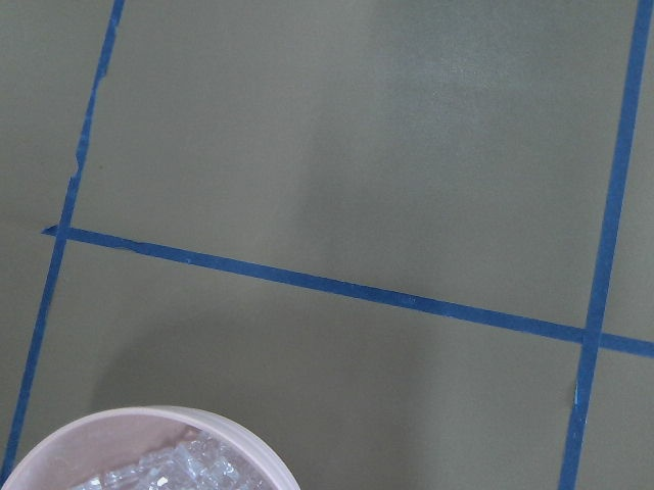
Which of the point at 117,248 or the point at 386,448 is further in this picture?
the point at 117,248

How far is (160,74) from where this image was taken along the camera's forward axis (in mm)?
384

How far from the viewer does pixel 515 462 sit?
31.3cm

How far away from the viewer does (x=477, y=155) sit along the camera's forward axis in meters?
0.336

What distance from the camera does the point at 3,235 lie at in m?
0.394

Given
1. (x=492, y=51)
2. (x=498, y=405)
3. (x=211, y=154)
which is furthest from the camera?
(x=211, y=154)

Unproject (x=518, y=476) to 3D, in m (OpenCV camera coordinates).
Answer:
(0.126, 0.154, 0.312)

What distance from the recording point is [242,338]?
0.352m

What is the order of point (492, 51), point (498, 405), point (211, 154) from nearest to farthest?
point (498, 405) → point (492, 51) → point (211, 154)

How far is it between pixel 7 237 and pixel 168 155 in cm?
15.6

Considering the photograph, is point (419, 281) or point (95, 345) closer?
point (419, 281)

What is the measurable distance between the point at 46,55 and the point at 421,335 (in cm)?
39.0

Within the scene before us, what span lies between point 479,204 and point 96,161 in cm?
30.3

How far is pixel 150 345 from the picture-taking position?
363 millimetres

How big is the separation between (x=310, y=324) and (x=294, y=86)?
0.596 feet

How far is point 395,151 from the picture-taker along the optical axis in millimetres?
346

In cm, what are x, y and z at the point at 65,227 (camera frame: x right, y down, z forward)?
(-21.4, -1.3, 38.5)

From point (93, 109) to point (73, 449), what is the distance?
0.262m

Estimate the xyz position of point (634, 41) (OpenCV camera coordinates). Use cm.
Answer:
(21.2, -14.0, 32.6)

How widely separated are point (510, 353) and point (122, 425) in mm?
256

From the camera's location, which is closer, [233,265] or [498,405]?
[498,405]

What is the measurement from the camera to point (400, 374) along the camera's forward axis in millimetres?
331

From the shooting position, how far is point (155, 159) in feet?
1.237
